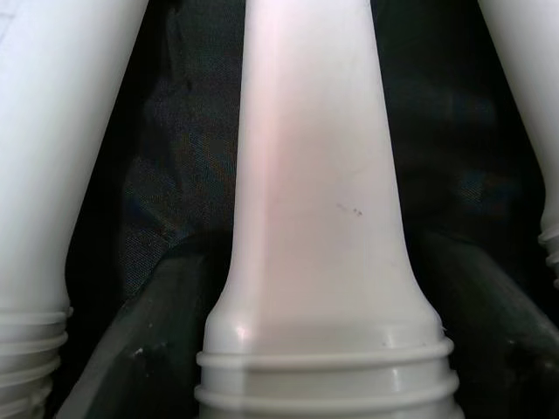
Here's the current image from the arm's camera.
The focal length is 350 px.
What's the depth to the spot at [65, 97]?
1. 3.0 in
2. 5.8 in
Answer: 1. 3.0 in
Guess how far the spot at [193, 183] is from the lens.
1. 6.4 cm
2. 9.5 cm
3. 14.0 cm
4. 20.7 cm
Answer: 2. 9.5 cm
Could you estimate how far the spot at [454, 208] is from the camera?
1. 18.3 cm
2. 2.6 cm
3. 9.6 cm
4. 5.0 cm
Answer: 3. 9.6 cm
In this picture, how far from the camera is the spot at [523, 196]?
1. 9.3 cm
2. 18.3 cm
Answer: 1. 9.3 cm
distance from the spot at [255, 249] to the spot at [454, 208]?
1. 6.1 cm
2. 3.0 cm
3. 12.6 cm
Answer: 1. 6.1 cm
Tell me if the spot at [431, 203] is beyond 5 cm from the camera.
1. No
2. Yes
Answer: 2. Yes
